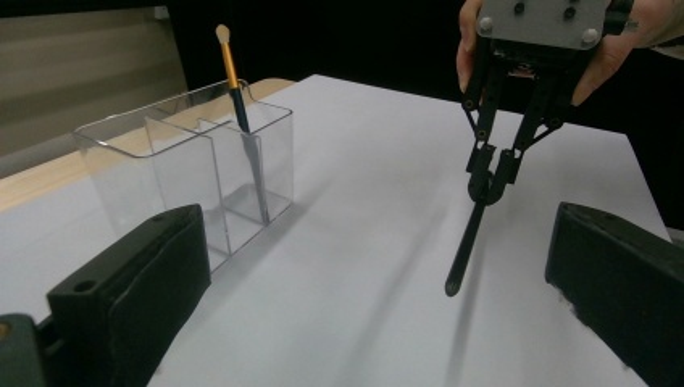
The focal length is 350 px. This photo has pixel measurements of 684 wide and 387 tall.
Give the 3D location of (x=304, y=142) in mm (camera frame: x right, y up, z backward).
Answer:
(-44, 59, -414)

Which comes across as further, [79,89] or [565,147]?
[79,89]

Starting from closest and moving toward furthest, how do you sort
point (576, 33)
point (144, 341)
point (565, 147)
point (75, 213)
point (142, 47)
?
point (144, 341) < point (576, 33) < point (75, 213) < point (565, 147) < point (142, 47)

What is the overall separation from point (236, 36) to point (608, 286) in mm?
1436

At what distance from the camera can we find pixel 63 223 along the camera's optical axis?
0.272 metres

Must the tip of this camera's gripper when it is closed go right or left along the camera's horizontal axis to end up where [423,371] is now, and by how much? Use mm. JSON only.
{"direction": "right", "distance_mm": 34}

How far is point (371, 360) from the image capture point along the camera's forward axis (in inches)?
7.61

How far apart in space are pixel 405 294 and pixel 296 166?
187 mm

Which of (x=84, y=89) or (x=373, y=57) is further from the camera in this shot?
(x=84, y=89)

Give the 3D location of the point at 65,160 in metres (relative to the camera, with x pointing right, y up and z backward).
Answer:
(-0.307, 0.036, -0.385)

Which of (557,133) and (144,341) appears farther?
(557,133)

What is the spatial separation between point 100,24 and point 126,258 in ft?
5.527

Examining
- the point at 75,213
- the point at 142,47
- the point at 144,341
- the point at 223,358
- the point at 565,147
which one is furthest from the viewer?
the point at 142,47

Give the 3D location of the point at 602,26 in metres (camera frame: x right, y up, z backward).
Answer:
(0.116, 0.074, -0.154)

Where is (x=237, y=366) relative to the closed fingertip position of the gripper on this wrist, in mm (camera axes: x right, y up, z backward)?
(-66, -86, -73)

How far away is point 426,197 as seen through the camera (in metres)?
0.333

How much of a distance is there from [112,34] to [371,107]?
138.0 centimetres

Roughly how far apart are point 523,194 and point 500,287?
0.461ft

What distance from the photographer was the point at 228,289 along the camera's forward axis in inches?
8.99

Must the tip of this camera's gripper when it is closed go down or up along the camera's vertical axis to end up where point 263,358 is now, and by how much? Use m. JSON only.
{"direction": "down", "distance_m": 0.084}

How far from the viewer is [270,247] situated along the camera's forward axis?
26.3 centimetres

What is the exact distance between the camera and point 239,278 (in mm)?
237

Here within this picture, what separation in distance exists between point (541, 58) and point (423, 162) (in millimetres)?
199

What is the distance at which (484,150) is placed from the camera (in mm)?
237

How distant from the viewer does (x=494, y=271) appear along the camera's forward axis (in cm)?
25.6

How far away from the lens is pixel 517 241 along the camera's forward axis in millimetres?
286

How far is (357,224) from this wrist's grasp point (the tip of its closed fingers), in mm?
181
